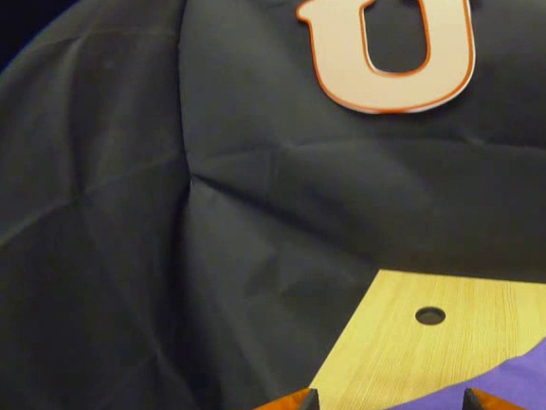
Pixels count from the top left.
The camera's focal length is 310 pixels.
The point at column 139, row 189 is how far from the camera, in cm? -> The depth is 62.4 cm.
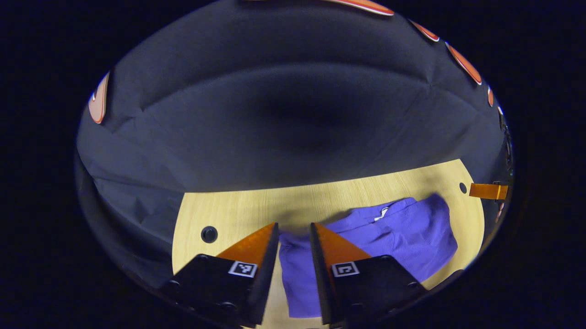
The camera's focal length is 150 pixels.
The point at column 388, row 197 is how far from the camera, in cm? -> The depth is 29.5 cm.
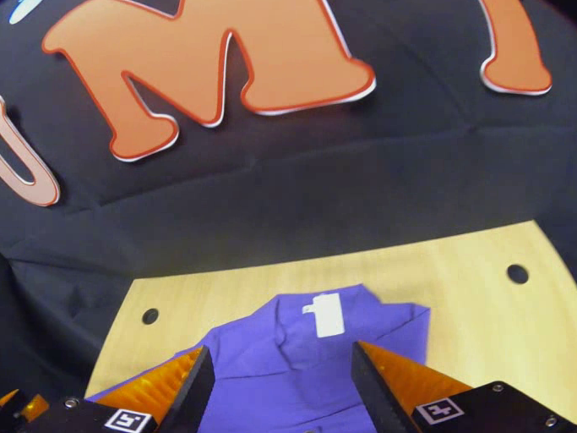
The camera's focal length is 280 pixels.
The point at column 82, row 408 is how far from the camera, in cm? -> The depth is 5.0 cm.
